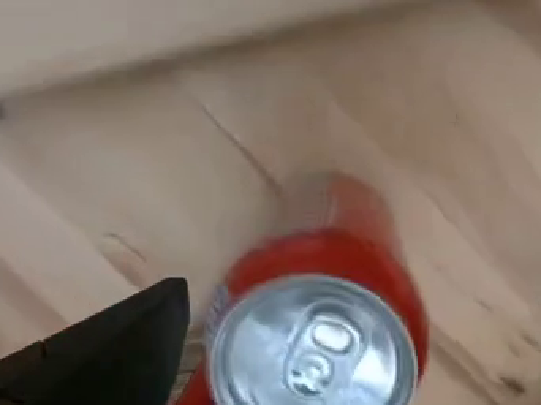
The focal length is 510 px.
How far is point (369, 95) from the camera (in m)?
0.232
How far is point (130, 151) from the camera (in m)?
0.243
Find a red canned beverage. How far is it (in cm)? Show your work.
Position in the image: (317, 329)
Endpoints: (235, 265), (415, 385)
Span in the image = sqrt((415 - 235)^2 + (385 - 265)^2) = 216 px
True span ≈ 5.6 cm
Distance = focal length * true span / span in the image = 510 * 5.6 / 216 = 13.2 cm
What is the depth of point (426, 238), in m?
0.246
